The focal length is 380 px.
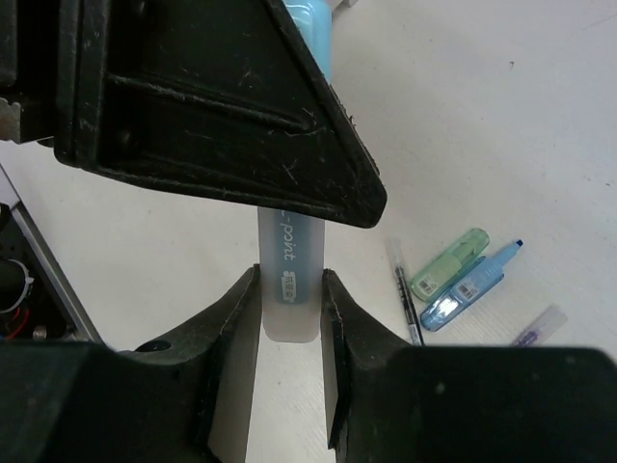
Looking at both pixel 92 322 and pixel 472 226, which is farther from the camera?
pixel 92 322

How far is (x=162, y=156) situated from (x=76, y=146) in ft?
0.066

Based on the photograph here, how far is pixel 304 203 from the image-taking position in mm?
110

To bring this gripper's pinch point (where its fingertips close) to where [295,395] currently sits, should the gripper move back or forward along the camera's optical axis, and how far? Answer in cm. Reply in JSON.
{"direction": "forward", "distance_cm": 21.3}

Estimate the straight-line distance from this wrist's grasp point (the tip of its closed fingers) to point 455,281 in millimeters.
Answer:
239

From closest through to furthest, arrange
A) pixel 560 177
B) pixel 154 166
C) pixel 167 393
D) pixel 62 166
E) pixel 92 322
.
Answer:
1. pixel 167 393
2. pixel 154 166
3. pixel 560 177
4. pixel 92 322
5. pixel 62 166

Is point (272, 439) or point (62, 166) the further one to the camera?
point (62, 166)

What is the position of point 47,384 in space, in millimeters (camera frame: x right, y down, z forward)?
(-22, 13, 32)

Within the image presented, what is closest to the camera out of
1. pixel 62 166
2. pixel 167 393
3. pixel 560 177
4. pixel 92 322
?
pixel 167 393

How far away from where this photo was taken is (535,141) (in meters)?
0.363

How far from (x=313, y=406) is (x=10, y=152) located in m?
0.556

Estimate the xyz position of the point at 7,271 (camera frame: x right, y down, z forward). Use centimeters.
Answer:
(-35.4, 4.0, 43.7)

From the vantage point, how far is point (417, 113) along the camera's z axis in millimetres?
400

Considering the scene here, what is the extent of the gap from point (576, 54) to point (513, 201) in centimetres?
16.7

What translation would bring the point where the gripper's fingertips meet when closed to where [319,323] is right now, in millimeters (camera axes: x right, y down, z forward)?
(11, 18, 3)

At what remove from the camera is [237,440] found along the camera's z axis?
0.303 feet

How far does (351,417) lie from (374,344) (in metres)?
0.018

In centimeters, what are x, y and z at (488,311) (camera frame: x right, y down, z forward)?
(16.2, 6.7, 33.8)

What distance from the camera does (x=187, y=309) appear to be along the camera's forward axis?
16.26 inches

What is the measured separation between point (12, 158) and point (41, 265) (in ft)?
0.613

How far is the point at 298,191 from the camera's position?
10.9 cm

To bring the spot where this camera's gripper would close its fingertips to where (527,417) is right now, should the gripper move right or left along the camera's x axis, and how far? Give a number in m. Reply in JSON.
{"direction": "right", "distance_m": 0.024}

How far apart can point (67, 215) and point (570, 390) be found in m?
0.569

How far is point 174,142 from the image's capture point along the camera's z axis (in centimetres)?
10.0

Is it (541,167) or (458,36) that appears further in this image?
(458,36)

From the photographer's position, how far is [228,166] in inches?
4.09

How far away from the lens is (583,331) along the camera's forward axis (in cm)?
31.6
